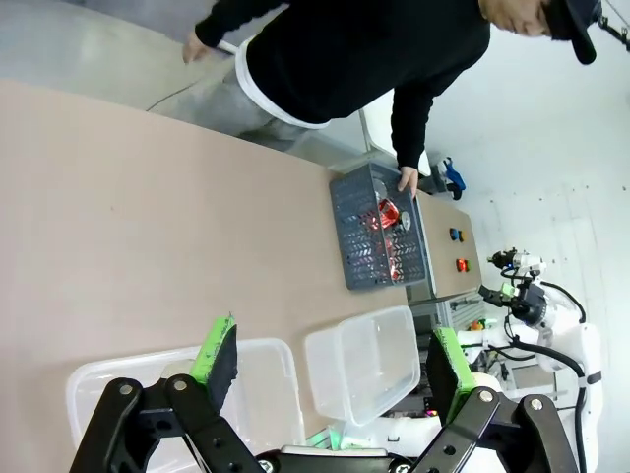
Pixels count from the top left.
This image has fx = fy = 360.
Input: Identify whichever of the surface at (387,127) and the surface at (547,212) lies farther from the camera.
Output: the surface at (547,212)
Input: is the surface at (553,56) behind the surface at (515,145) depth-wise
Output: no
Input: At what distance from the camera does the surface at (370,122) appear?
Output: 116 centimeters
Input: Can you measure the surface at (370,122) to the surface at (547,212)?
Output: 172 centimeters
Input: Depth of the surface at (84,244) from the viewer?
Output: 40 centimeters
Input: What distance is the surface at (152,64) from the camera at?
Output: 146 centimeters
Input: Can you measure the surface at (553,56) to the surface at (515,145)?
Output: 73 centimeters
